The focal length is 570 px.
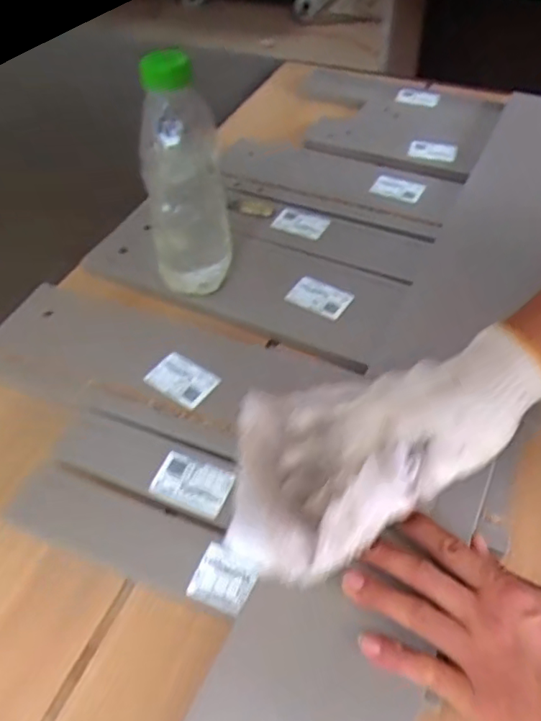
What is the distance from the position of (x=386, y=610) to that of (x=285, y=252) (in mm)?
388

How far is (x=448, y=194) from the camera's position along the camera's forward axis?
684mm

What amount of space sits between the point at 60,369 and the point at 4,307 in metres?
0.49

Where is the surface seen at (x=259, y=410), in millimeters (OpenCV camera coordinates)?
(-9, 40, 458)

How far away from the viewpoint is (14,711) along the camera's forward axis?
363mm

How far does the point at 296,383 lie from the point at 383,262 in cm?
19.0

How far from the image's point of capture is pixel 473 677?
0.34 metres

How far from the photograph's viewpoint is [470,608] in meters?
0.35

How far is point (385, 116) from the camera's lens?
0.85 m

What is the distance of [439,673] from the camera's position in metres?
0.33

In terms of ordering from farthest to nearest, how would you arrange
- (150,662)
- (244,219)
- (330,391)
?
(244,219), (330,391), (150,662)

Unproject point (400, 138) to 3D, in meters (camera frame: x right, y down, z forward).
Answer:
(0.186, -0.317, 0.814)

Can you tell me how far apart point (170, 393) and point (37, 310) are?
17.9cm

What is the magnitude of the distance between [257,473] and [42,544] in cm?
17.0

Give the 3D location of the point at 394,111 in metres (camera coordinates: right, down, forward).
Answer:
(0.185, -0.371, 0.850)

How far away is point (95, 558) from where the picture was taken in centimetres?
41.9

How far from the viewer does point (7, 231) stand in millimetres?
761

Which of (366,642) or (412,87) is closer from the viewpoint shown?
(366,642)

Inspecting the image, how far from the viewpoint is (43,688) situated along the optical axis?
1.224ft

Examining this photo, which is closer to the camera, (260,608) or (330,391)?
(260,608)

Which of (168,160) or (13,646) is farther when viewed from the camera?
(168,160)

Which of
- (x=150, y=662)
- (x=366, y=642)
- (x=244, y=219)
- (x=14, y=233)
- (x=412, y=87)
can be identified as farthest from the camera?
(x=412, y=87)

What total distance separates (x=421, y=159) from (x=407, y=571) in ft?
1.89
